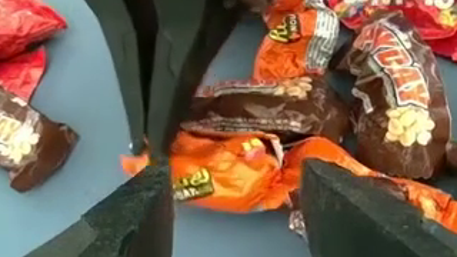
With a gradient filter shading the upper part of the frame, which of the orange candy packet at column 303, row 26 or the orange-wrapped candy at column 224, row 166 receives heavier shading? the orange candy packet
After spinning the image a full circle, would the orange candy packet at column 303, row 26 lie left or right of centre? right
Sliding a ruler held flat across the picture from its top edge downward, which of the orange-wrapped candy at column 224, row 166 or the orange candy packet at column 303, row 26 does the ruler reach first? the orange candy packet
